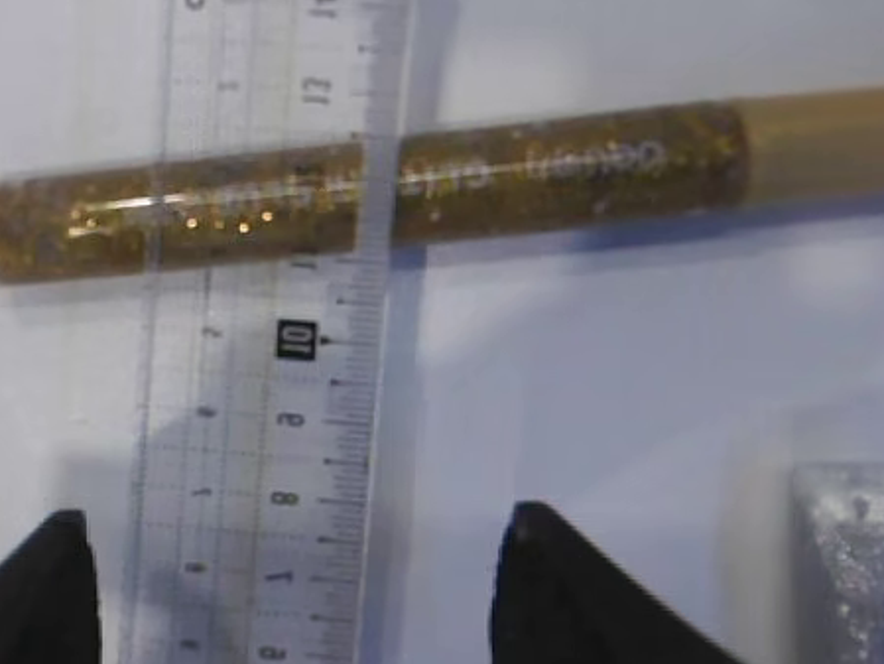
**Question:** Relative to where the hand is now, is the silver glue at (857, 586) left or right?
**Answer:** Right

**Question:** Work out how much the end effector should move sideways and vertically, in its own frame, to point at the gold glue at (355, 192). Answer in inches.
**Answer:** 0.3 inches right; 1.6 inches up

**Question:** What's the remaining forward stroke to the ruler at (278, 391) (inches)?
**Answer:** 0.3 inches

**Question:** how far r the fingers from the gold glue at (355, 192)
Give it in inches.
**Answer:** 1.7 inches

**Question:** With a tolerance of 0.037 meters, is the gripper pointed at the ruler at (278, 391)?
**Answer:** Yes

